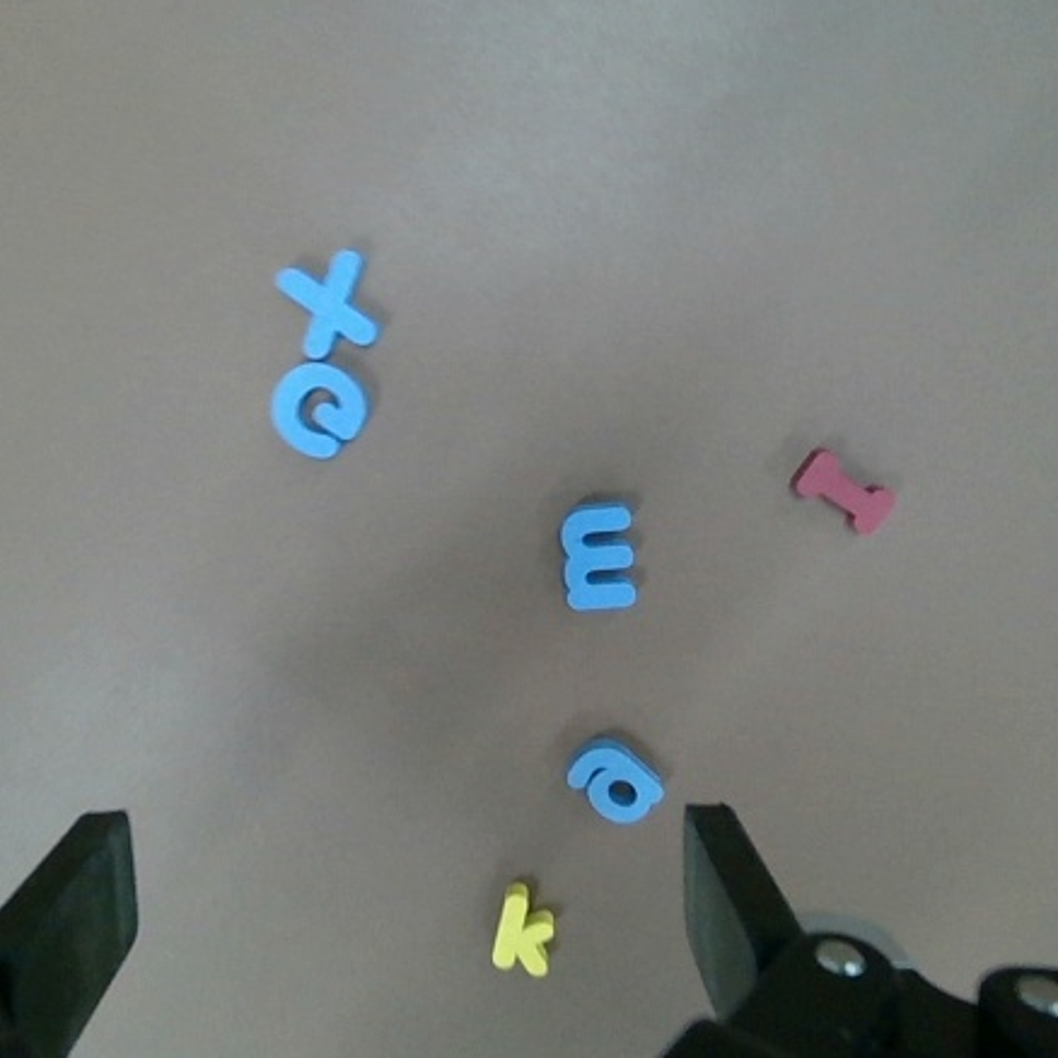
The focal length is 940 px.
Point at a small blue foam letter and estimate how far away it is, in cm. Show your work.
Location: (607, 593)
Opposite edges: (595, 506), (602, 609)
Apparent size = √((602 − 595)² + (609 − 506)²) = 103 px
Actual size ≈ 3.7 cm
Distance = focal length × actual size ÷ apparent size = 940 × 3.7 ÷ 103 = 33.8 cm
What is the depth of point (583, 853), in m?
0.36
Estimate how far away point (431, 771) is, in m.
0.36
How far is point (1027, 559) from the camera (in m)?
0.32
